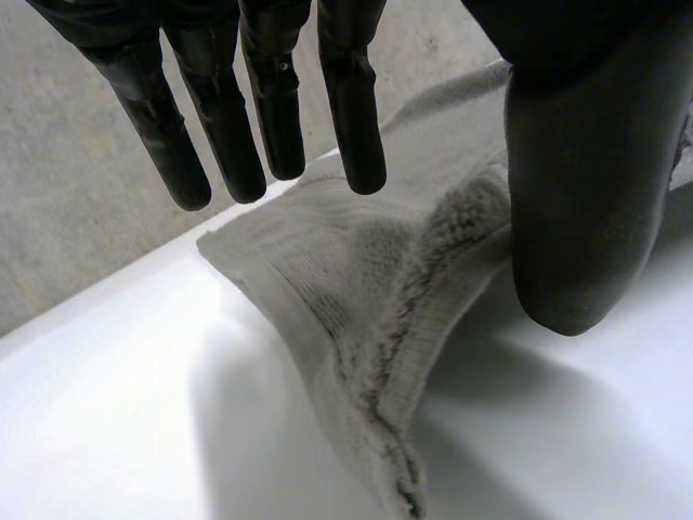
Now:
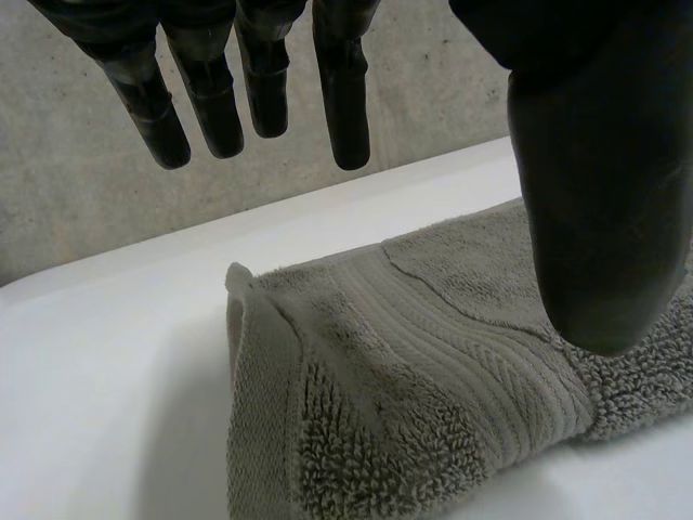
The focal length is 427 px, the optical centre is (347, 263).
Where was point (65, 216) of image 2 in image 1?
[27, 264]
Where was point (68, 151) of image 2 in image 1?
[13, 195]
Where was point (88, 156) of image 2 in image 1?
[35, 196]
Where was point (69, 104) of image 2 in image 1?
[0, 145]
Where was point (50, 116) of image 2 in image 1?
out of view
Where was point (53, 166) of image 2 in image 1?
[0, 214]
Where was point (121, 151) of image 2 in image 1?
[70, 182]
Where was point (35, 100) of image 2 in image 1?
out of view
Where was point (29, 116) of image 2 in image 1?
out of view
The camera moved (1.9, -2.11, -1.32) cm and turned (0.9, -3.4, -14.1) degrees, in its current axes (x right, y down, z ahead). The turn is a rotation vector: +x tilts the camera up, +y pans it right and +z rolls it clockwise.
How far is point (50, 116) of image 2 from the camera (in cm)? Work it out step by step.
Same point in image 1: out of view, so can't triangulate
Depth ≈ 52.1 cm
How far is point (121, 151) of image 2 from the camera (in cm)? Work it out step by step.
Same point in image 1: (70, 182)
Lens distortion: small
Without the rotation = (70, 182) rotated by (-0.9, 3.4, 14.1) degrees = (131, 132)
Disparity in y = 132 - 151 = -19 px
Pixels from centre = 132 - 263 = -131 px
Depth = (focal length * move down - pixels from centre * move ahead) / disparity = (427 * (-2.11) - (-131) * (-1.32)) / (-19) = (-900.97 - 172.92) / (-19) = -1073.89 / (-19) = 56.5 cm
